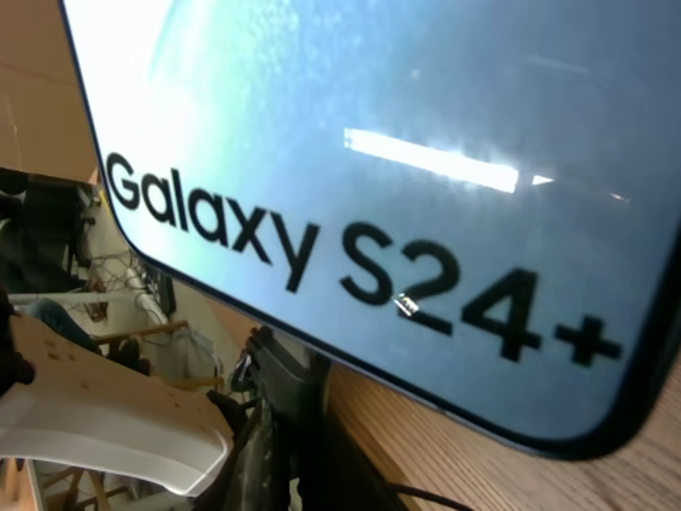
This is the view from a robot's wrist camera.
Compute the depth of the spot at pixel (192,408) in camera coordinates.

about 34.2 centimeters

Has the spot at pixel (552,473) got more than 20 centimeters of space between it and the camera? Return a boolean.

true

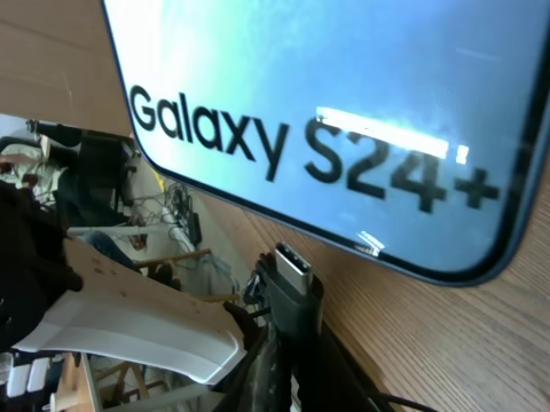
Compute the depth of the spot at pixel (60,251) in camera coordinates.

about 25.1 centimeters

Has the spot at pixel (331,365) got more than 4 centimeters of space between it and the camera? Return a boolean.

true

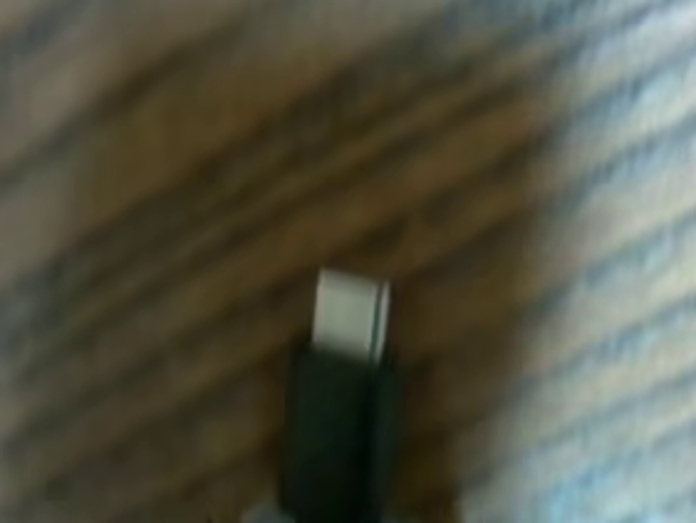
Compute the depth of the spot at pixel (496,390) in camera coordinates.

about 9.0 centimeters

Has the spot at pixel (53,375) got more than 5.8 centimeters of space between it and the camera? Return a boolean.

true

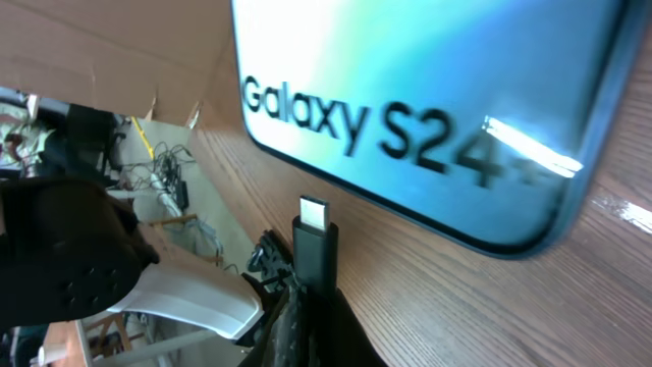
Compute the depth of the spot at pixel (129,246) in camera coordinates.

about 23.6 centimeters

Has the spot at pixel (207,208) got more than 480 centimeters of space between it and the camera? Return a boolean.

false

